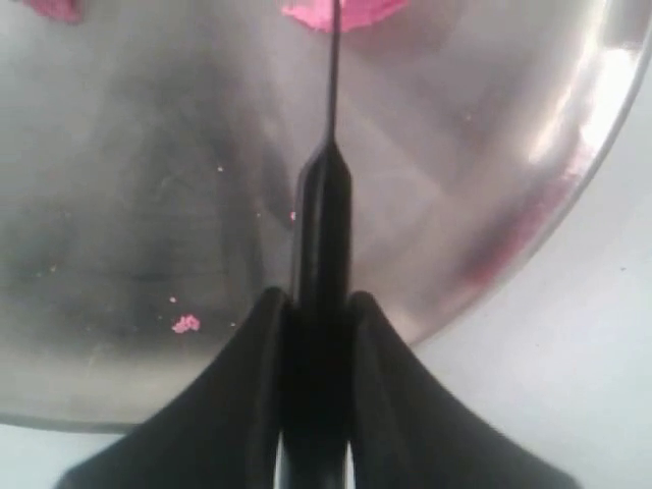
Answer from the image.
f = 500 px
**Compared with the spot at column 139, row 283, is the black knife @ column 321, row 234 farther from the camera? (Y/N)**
N

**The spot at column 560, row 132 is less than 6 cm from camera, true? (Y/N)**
N

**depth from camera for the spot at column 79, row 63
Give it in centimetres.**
12.5 cm

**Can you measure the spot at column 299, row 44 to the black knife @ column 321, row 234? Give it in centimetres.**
5.7 cm

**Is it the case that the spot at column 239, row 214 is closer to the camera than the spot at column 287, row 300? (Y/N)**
N

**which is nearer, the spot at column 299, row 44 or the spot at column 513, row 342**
the spot at column 299, row 44

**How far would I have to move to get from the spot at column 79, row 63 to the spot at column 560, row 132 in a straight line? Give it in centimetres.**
13.7 cm

